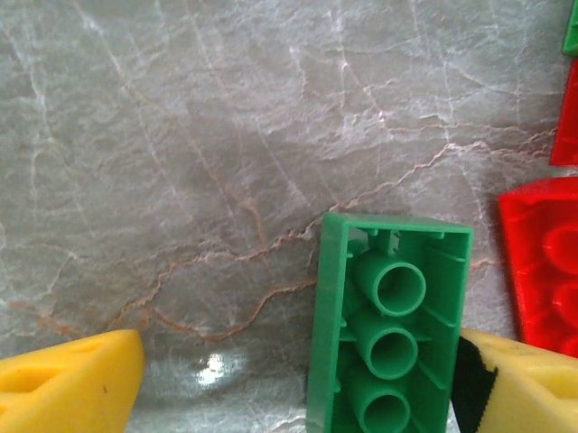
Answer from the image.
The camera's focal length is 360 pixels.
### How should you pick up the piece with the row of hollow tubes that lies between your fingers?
Grip it firmly by its opposite outer sides.

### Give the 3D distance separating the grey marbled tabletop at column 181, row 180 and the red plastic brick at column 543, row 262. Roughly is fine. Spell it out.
four inches

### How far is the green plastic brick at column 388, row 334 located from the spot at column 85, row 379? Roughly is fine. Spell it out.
three inches

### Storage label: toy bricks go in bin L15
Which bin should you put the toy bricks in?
Bin L15

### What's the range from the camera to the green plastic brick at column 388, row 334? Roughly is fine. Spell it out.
four inches

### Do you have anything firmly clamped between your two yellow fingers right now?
No, a brick sits between your fingers, but there is a clear gap beside the left one.

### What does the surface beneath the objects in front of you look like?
It is a grey, marbled surface with pale and brownish veins.

